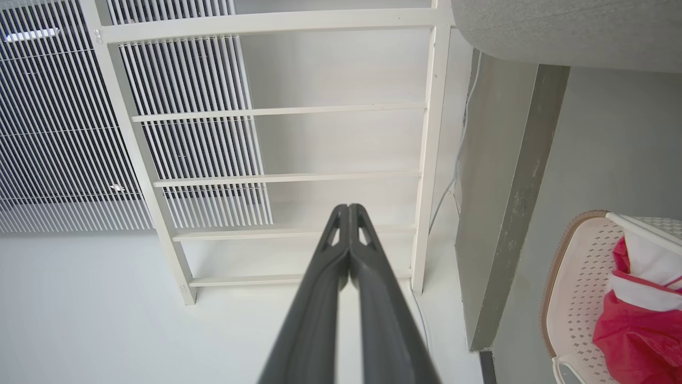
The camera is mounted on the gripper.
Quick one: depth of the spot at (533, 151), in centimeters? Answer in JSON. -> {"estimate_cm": 60.3}
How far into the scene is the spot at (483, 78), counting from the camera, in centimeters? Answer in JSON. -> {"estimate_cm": 75.7}
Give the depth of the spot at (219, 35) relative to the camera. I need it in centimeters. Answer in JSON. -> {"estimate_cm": 64.3}
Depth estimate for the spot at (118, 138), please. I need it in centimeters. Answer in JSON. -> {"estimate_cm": 88.8}
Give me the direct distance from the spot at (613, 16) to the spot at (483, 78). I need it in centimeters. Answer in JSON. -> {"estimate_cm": 68.6}
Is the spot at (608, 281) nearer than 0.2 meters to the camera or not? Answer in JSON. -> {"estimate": false}
